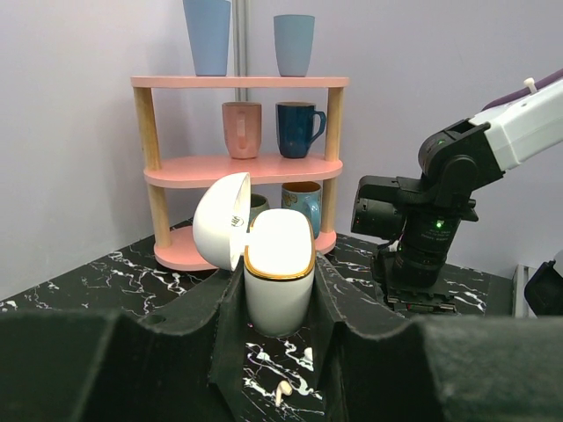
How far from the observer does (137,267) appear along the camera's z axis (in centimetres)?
69.2

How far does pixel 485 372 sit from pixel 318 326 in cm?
6.6

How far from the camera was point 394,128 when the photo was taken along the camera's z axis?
2.503 ft

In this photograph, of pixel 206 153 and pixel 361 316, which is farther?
pixel 206 153

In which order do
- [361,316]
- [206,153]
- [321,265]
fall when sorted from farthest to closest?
[206,153], [321,265], [361,316]

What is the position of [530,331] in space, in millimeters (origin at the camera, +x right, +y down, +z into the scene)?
(25, 12, 34)

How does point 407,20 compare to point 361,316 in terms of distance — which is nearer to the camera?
point 361,316

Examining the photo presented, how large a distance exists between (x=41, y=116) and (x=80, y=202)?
17.0 cm

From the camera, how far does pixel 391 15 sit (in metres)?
0.694

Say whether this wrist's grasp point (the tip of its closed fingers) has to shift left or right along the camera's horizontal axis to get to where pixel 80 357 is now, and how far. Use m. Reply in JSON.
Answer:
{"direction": "left", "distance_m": 0.017}

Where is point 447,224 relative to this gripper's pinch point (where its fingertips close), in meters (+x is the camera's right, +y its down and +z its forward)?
(0.185, -0.008, 0.231)

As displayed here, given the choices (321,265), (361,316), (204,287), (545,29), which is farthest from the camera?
(545,29)

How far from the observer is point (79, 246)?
0.686 meters

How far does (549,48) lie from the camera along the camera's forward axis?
0.589 m

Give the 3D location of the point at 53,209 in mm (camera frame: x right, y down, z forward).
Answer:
(-423, -8, 625)

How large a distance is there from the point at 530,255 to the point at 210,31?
776mm

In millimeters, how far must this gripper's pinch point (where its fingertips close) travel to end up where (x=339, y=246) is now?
656

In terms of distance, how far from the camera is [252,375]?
45.2 centimetres

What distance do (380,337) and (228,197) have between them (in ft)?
0.289

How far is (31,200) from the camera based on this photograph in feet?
1.939

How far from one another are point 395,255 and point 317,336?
14.88 inches

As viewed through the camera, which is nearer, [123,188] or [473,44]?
[473,44]

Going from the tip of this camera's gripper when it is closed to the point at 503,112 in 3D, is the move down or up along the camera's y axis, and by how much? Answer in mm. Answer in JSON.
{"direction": "up", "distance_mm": 120}

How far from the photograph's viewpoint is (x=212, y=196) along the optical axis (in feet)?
0.404

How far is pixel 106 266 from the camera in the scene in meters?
0.693

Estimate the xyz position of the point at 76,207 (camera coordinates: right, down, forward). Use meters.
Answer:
(-0.401, -0.014, 0.659)

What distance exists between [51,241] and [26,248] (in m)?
0.040
